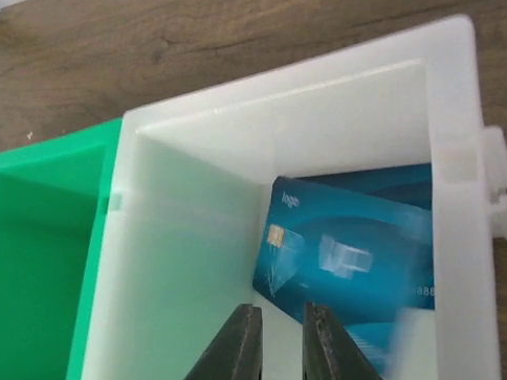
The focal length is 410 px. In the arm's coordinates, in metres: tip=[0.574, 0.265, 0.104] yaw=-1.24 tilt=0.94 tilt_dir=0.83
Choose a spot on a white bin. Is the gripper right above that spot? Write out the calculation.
White bin: pixel (393, 99)
Where the gripper would land: (383, 329)
Offset right in the image ≈ 0.027 m
Offset up in the image ≈ 0.058 m
Image right, in the arm's axes = (cos(yaw), sin(yaw)) = (cos(-1.24), sin(-1.24)) = (0.325, -0.946)
Image up, in the arm's axes = (-sin(yaw), cos(yaw)) = (0.946, 0.325)
Move = offset right × image right + offset up × image up = 0.027 × (0.325, -0.946) + 0.058 × (0.946, 0.325) = (0.064, -0.007) m
Target = tip + move = (0.574, 0.265) + (0.064, -0.007) = (0.638, 0.258) m
Length of the move = √(0.064² + (-0.007)²) = 0.064 m
Lined up (within 0.02 m)? 0.064 ≥ 0.02, so no
